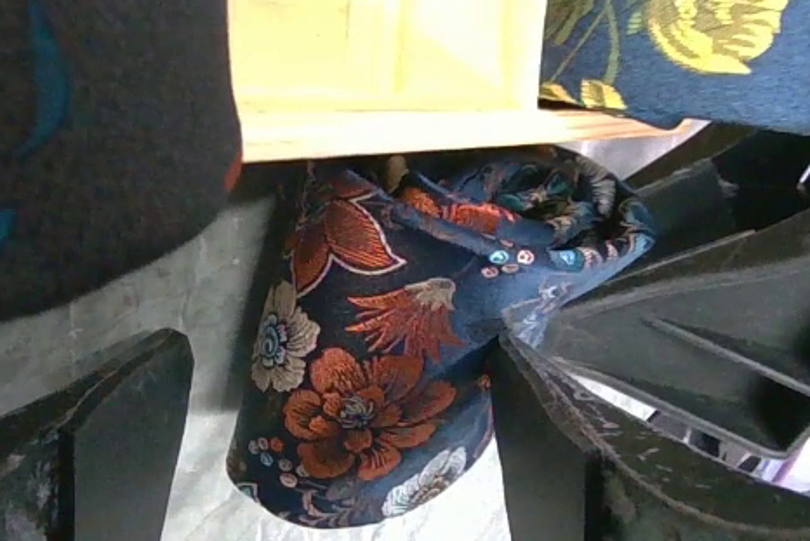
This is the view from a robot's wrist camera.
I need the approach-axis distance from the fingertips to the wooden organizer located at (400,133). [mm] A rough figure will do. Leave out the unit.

10

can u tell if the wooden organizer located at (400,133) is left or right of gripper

right

